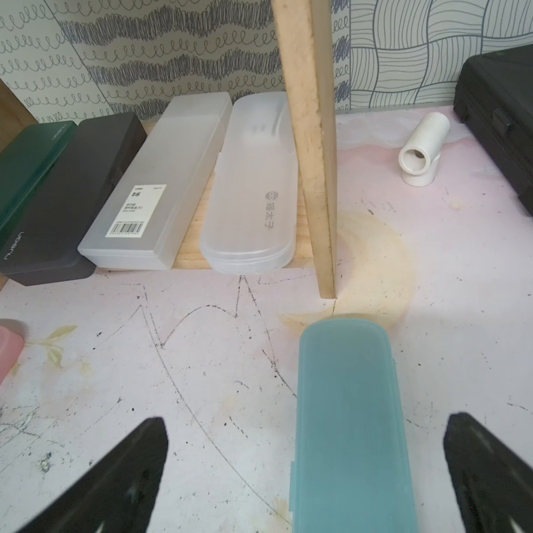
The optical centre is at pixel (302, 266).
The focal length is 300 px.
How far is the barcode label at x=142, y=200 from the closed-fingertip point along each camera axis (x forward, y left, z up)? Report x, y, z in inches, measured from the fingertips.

[6.2, 5.4, 3.9]

